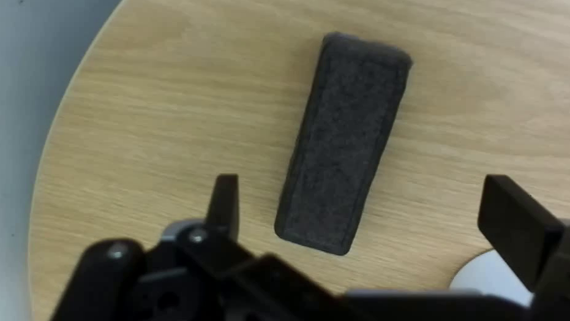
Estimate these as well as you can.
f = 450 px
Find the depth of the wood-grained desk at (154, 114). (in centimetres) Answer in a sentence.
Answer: The wood-grained desk at (154, 114) lies at roughly 30.4 centimetres from the camera.
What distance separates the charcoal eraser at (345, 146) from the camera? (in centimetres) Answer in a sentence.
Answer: The z-distance from the camera to the charcoal eraser at (345, 146) is 26.5 centimetres.
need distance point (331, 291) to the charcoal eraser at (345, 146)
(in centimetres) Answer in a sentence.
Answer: The direct distance between point (331, 291) and the charcoal eraser at (345, 146) works out to 12.3 centimetres.
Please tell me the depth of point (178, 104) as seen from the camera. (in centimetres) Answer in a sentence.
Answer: The distance between the camera and point (178, 104) comes out to 29.9 centimetres.
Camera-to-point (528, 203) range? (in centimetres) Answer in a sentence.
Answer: Measured from the camera, point (528, 203) is 13.6 centimetres away.
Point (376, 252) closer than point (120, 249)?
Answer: no
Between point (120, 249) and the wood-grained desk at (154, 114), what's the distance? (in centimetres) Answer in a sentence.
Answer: Between point (120, 249) and the wood-grained desk at (154, 114), the distance is 21.1 centimetres.
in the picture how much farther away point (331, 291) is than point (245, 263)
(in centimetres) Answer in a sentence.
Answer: The camera's distance to point (331, 291) is greater than its distance to point (245, 263) by 23.3 centimetres.
